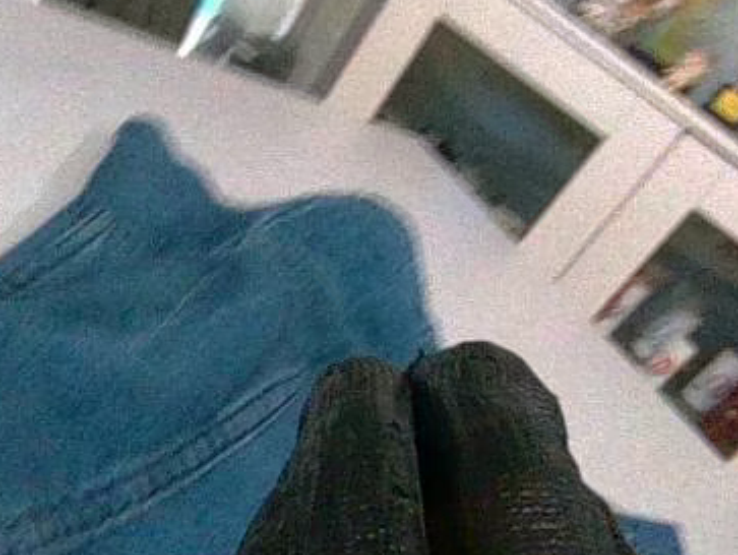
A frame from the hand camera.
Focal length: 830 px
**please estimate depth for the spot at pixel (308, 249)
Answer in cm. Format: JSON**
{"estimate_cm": 35.7}

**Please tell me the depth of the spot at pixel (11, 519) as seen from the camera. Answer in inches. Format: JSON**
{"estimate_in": 7.2}

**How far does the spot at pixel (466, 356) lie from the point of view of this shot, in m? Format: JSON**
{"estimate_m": 0.093}

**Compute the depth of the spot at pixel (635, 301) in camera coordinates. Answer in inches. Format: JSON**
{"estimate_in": 41.5}

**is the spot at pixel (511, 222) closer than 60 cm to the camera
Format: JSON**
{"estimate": false}

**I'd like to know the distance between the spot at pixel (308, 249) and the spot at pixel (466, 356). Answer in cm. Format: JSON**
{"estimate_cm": 26.8}

